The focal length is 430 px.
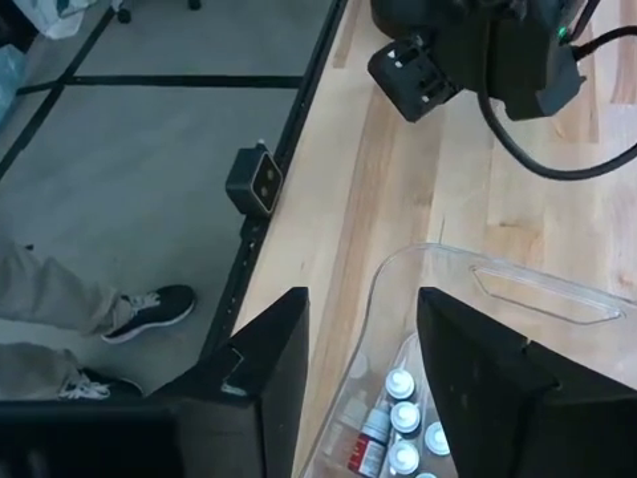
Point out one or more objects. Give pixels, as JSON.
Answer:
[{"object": "clear tray", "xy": [532, 287]}]

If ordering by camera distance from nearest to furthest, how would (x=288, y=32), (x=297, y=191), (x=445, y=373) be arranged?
(x=445, y=373) → (x=297, y=191) → (x=288, y=32)

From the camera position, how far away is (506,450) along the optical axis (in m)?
0.07

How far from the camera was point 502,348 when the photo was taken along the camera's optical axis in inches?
2.88

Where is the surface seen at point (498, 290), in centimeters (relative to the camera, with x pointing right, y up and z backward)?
(13.5, -3.8, -32.1)

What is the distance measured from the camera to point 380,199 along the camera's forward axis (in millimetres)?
382

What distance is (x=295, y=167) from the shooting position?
420 mm

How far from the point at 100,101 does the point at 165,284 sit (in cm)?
106.1

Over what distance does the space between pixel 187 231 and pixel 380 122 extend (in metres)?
1.15

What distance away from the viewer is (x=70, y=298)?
1040mm

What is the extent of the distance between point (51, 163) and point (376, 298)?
6.177 feet

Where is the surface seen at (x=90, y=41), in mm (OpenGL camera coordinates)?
(-1154, 1001, -2203)

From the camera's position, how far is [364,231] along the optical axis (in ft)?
1.21

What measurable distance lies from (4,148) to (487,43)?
2.26 metres

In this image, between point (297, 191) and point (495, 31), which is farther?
point (297, 191)

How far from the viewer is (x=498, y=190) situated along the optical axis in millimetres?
361

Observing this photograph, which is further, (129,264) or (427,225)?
(129,264)

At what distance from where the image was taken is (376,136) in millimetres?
419
